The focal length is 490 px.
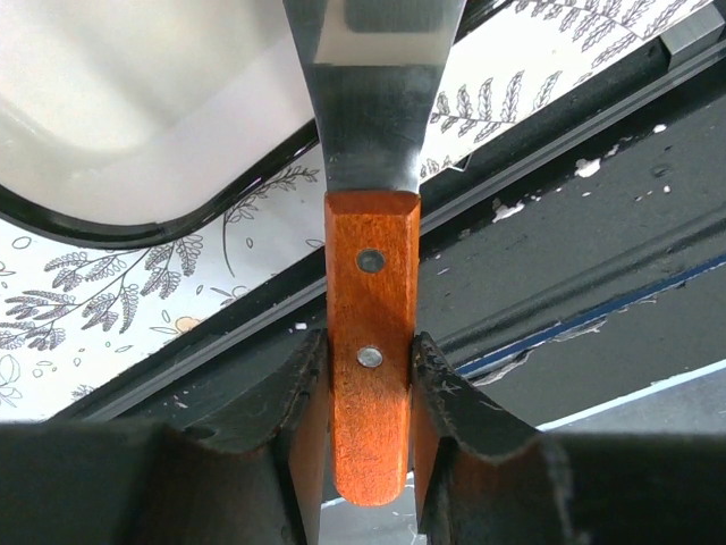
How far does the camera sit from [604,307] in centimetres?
17.8

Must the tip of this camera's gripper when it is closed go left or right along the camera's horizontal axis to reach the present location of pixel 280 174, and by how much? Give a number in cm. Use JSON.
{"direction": "left", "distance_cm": 2.6}

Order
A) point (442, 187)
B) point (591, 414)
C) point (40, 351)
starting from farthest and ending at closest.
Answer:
point (591, 414)
point (40, 351)
point (442, 187)

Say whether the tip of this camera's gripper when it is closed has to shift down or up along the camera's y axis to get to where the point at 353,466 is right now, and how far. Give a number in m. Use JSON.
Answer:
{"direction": "down", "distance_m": 0.042}

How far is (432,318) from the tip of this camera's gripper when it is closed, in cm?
4.4

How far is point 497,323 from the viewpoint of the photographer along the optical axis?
0.186 m

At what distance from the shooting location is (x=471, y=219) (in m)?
0.157

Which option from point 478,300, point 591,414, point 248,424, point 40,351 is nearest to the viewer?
point 248,424

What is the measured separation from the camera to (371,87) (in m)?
0.100

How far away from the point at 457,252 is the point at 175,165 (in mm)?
92

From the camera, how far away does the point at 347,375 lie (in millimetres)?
137

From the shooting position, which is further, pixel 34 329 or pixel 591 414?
pixel 591 414

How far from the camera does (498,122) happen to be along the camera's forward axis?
134 millimetres

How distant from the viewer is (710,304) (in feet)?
0.575

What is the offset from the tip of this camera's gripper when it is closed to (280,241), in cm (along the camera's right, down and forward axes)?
(-2.9, -3.1, 1.3)

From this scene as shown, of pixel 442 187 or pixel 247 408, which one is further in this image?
pixel 442 187

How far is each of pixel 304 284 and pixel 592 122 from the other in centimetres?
10.7

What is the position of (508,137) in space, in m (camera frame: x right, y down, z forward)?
(0.042, -0.039, 0.139)

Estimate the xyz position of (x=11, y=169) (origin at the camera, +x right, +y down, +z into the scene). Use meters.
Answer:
(-0.101, -0.030, 0.142)

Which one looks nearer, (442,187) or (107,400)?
(442,187)

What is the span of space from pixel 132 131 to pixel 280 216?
4.7 centimetres

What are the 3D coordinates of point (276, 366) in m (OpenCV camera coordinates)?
(-0.036, 0.039, 0.203)

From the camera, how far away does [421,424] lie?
94 mm

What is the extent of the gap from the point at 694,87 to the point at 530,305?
0.086 m

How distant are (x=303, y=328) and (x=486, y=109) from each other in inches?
4.11

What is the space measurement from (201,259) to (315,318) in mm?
47

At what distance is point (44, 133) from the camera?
0.134 metres
